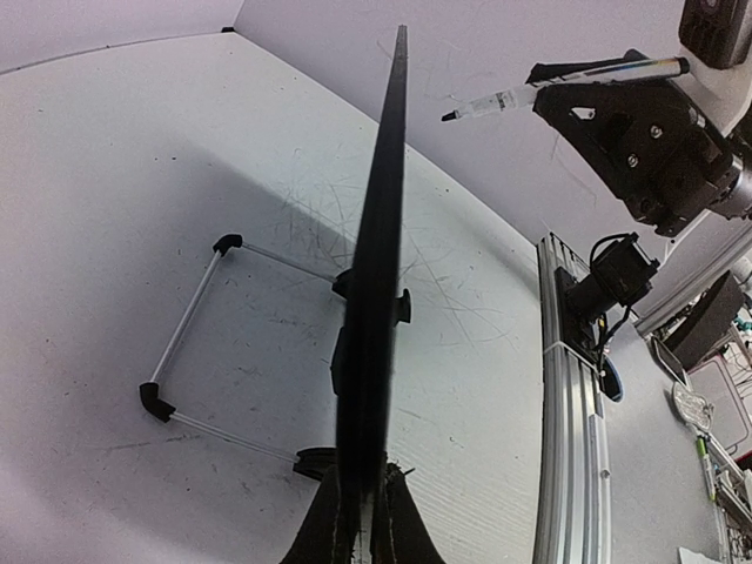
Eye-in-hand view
the marker @ (653,69) side relative to gripper (left/right):
right
jaw tips to the marker @ (653,69) forward along the tool axis (meters):
0.108
the marker @ (653,69) vertical displacement from end effector boresight, wrist camera (meters; positive means down):
-0.116
